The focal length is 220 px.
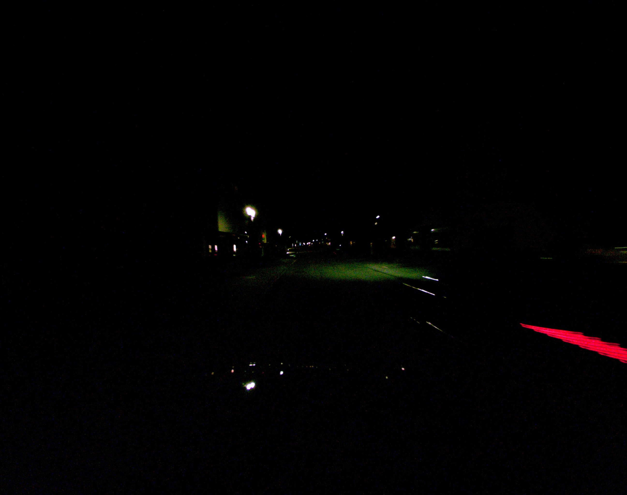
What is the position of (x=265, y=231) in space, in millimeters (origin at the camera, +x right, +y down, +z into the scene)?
(-8187, -3089, 36465)

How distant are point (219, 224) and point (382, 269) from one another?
504 inches

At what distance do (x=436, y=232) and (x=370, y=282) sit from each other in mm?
15190

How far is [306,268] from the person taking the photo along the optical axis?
1622 cm

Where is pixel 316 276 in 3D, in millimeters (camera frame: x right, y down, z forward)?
(77, 1492, 12413)

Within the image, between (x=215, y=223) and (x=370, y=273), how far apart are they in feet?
40.8

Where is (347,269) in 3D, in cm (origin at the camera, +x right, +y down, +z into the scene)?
(238, 139, 1587)

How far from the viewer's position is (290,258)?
32801mm

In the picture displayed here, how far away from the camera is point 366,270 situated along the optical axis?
579 inches

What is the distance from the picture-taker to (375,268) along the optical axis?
15.3 metres

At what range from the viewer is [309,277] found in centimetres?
1206

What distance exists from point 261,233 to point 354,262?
17577mm

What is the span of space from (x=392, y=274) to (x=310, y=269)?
6164 mm

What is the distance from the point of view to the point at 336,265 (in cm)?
1833

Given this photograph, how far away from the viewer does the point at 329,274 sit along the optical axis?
13454 millimetres

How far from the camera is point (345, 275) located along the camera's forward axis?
12.6 m

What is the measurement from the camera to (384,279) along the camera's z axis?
10675 millimetres
